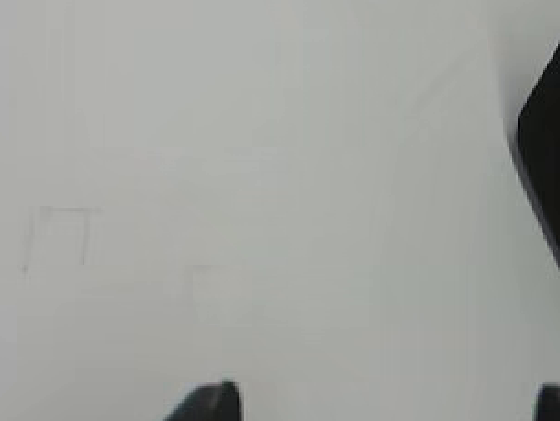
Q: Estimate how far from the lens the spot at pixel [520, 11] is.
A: About 60.1 cm.
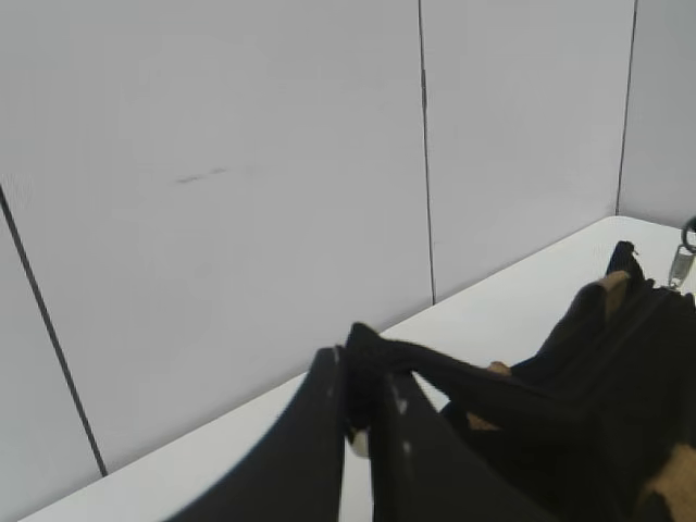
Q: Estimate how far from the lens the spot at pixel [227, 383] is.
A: About 54.4 cm.
